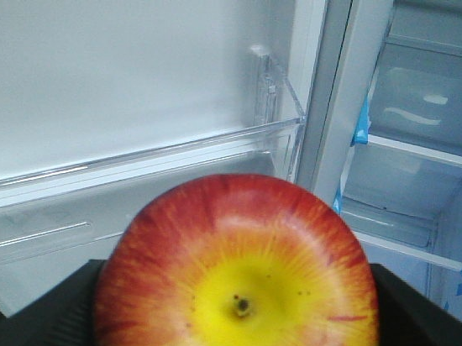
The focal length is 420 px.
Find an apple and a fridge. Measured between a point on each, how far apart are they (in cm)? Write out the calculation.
Apple: at (235, 294), depth: about 9.1 cm
Fridge: at (353, 94), depth: about 47.2 cm
Offset in the image plane: about 18.2 cm
Depth offset = 47.2 - 9.1 = 38.1 cm
Total distance = sqrt(offset in the image plane^2 + depth offset^2) = sqrt(18.2^2 + 38.1^2) = 42.2 cm
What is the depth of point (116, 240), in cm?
34.3
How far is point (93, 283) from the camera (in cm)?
10.0
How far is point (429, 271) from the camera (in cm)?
107.3
